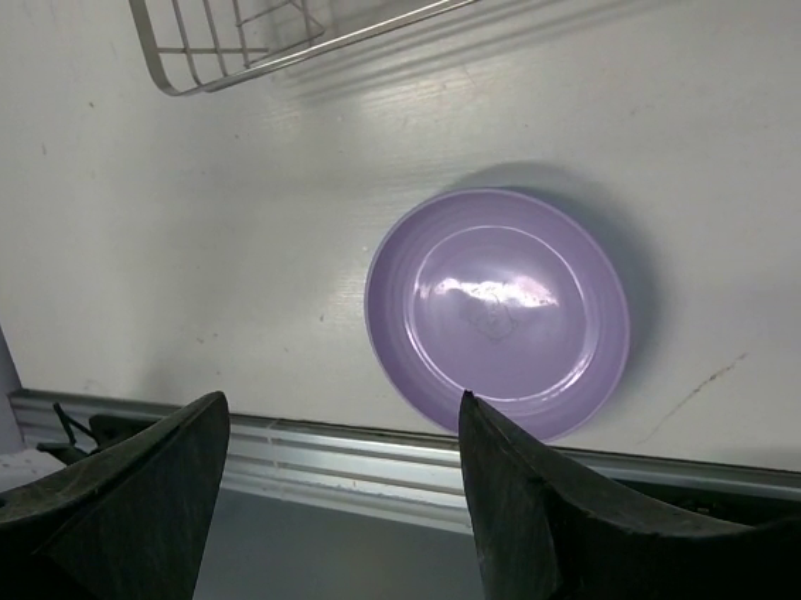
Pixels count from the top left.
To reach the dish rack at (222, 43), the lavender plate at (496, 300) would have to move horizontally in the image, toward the left.
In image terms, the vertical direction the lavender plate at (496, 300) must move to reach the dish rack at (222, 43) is up.
